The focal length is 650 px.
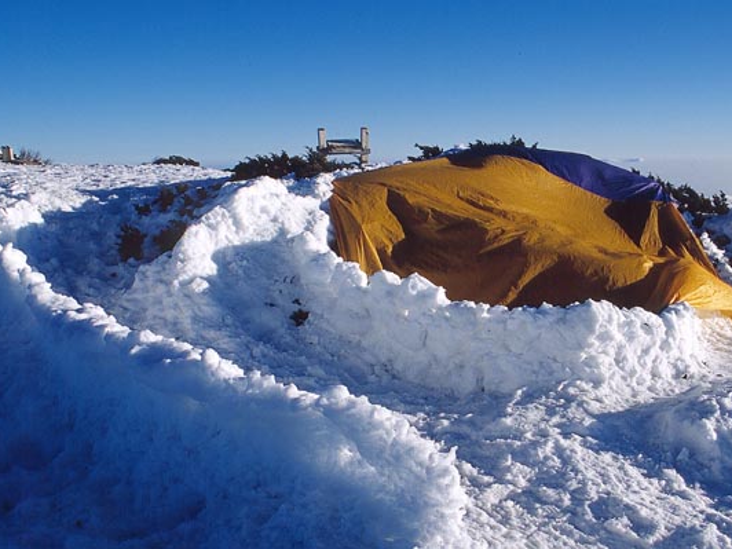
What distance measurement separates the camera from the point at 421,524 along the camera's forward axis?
3.13 meters

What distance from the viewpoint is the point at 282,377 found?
5.68m

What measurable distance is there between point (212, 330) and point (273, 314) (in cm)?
65

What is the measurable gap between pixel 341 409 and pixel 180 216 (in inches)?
216

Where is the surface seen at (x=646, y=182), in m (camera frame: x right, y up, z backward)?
(3.85, 1.27, -8.80)

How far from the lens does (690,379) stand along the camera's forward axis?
558 cm

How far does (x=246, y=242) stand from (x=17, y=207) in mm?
3142

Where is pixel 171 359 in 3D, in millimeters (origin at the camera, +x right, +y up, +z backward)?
(-1258, -551, -4194)

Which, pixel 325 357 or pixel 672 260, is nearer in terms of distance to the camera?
pixel 325 357

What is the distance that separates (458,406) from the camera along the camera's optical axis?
526 cm

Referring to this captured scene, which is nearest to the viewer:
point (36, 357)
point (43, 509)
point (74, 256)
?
point (43, 509)

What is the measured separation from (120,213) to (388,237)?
3970 millimetres

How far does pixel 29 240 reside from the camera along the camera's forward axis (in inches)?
311

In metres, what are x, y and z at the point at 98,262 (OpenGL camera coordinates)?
(-3.25, 0.15, -7.90)

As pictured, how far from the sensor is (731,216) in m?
10.5

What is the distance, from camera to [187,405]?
4.02m

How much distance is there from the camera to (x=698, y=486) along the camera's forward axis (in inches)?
163

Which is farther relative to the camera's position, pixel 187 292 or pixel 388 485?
pixel 187 292

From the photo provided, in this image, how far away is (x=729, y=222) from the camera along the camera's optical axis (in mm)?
10385

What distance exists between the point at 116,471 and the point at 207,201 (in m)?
5.17

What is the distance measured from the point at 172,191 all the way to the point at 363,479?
6.88m

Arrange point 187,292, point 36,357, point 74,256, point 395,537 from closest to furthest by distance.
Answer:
point 395,537 < point 36,357 < point 187,292 < point 74,256
